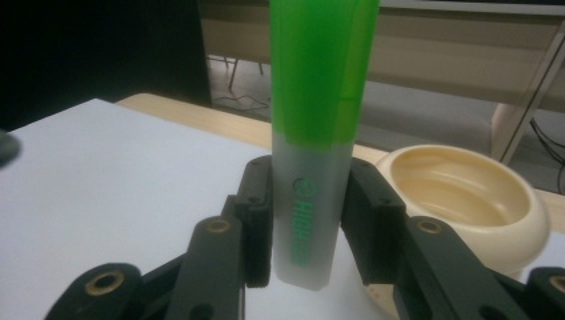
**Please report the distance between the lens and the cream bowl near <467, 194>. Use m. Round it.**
0.21 meters

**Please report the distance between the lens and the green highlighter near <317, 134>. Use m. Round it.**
0.07 meters

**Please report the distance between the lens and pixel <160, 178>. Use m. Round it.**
0.35 meters

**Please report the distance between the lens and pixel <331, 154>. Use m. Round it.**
0.08 meters

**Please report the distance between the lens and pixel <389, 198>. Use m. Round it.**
0.08 meters

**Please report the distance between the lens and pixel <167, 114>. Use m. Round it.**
0.54 meters

